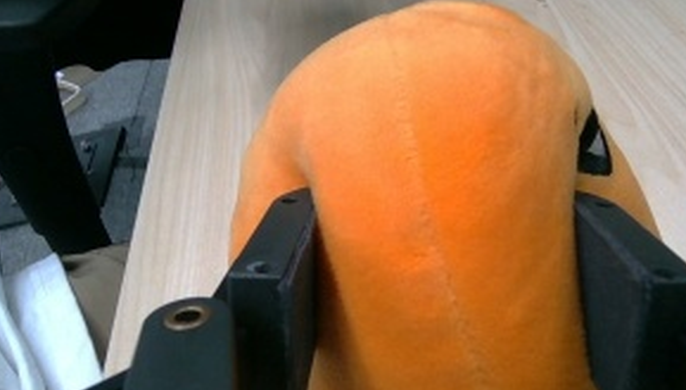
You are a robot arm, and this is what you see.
[request] Taking depth into account, what's the distance between the ball at column 437, row 212 and the point at column 96, row 217? [mm] Return JSON.
[reply] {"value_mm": 548}
[request] Need depth of the ball at column 437, row 212 from the camera. [mm] Return JSON.
[reply] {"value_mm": 75}
[request] depth of the point at column 333, row 288
[mm] Return JSON.
[reply] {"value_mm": 83}
[request] If I'm looking through this camera, how far away is the point at column 340, row 124? [mm] Return JSON.
[reply] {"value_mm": 81}
[request] What's the camera-distance offset of the point at column 96, row 217 beyond the point at column 433, row 338? [mm] Return JSON.
[reply] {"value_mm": 479}
[request] Figure out whether the point at column 430, row 129 or the point at column 39, row 148 is nearer the camera. Return JSON.
[reply] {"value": "point at column 430, row 129"}
[request] How far do you reckon the point at column 430, row 129 is from the point at column 433, row 338? [mm] Return JSON.
[reply] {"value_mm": 31}
[request] Would you say the point at column 51, row 27 sits under 700 millimeters away from the camera? Return JSON.
[reply] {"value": true}
